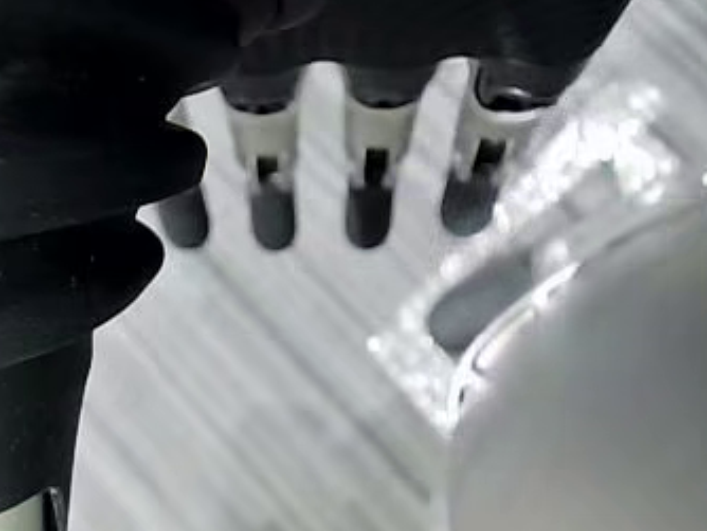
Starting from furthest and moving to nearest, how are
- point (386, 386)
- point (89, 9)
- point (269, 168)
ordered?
point (386, 386) > point (269, 168) > point (89, 9)

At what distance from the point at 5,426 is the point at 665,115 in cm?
62.6

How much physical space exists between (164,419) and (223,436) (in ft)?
0.20

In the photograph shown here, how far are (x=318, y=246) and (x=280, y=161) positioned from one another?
42.7cm

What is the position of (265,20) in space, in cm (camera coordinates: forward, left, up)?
(6.6, 0.9, 2.4)

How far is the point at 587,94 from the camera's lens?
0.59 m

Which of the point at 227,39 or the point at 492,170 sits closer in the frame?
the point at 227,39

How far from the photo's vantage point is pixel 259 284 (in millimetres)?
585

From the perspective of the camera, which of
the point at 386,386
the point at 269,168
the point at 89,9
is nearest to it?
the point at 89,9

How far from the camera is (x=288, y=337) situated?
579 mm

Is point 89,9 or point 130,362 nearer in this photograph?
point 89,9

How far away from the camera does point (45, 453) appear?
68mm

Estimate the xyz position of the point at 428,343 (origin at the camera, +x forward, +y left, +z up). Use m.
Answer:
(0.574, -0.066, -0.071)

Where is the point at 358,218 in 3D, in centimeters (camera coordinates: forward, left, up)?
(19.0, -0.1, 1.3)

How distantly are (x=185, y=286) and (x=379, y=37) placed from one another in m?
0.53

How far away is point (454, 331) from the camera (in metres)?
0.57

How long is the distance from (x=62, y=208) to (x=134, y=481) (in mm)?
607

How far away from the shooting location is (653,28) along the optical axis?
59.6 cm

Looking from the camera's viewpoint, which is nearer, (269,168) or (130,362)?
(269,168)

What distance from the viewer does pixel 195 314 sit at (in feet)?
1.93

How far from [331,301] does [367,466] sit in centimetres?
15.3

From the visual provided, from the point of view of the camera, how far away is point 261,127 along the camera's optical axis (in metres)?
0.14

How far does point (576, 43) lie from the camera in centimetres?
9.9
